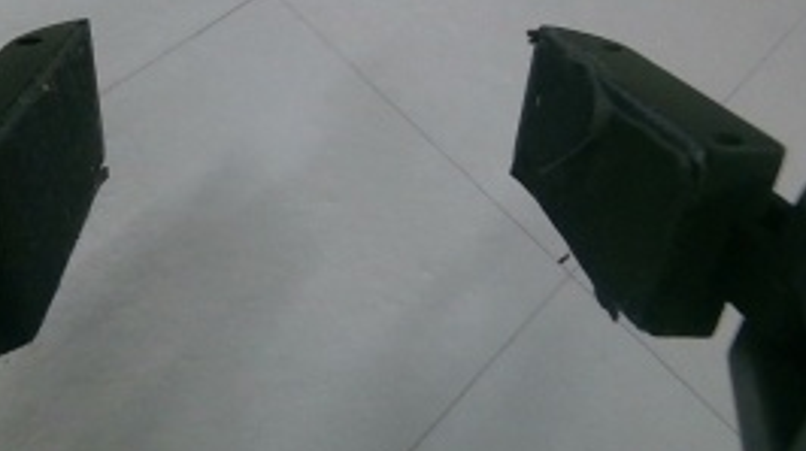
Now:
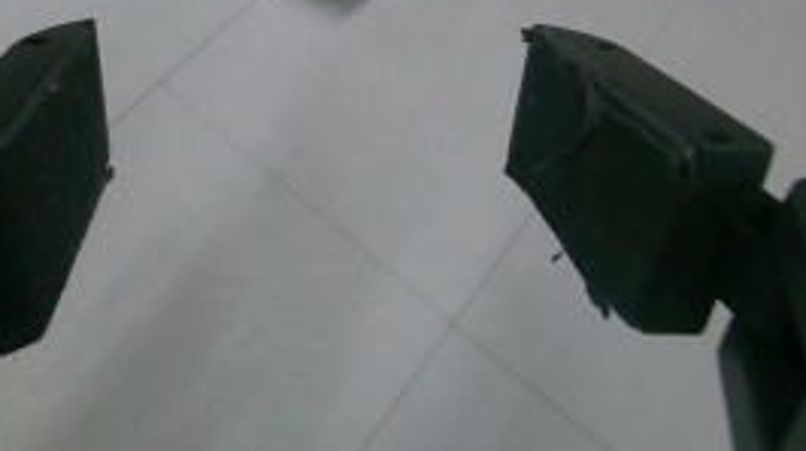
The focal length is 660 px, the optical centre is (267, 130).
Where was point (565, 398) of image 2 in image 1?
[691, 372]
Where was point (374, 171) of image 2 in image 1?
[491, 106]
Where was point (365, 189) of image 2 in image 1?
[480, 123]
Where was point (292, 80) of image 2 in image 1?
[409, 3]
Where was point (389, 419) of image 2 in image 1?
[493, 365]
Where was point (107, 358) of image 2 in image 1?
[189, 256]
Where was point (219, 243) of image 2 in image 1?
[319, 156]
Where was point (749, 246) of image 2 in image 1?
on the gripper
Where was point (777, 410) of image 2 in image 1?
on the gripper
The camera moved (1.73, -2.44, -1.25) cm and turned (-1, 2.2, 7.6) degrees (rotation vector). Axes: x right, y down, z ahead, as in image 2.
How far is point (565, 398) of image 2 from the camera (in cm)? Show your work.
Match in image 1: (691, 372)
Lens distortion: small
Corrected for the turn = (691, 372) rotated by (1, -2.2, -7.6) degrees = (680, 299)
Parallax in x = 680 - 565 = 115 px
Pixels from centre = 680 - 267 = 413 px
Depth = (focal length * move right - pixels from centre * move ahead) / parallax = (660 * 1.73 - 413 * (-1.25)) / 115 = (1141.8 - (-516.25)) / 115 = 1658.05 / 115 = 14.4 cm
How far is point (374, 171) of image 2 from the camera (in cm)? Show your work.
Match in image 1: (491, 106)
Lens distortion: small
Corrected for the turn = (491, 106) rotated by (1, -2.2, -7.6) degrees = (458, 67)
Parallax in y = 67 - 171 = -104 px
Pixels from centre = 67 - 130 = -63 px
Depth = (focal length * move down - pixels from centre * move ahead) / parallax = (660 * (-2.44) - (-63) * (-1.25)) / (-104) = (-1610.4 - 78.75) / (-104) = -1689.15 / (-104) = 16.2 cm
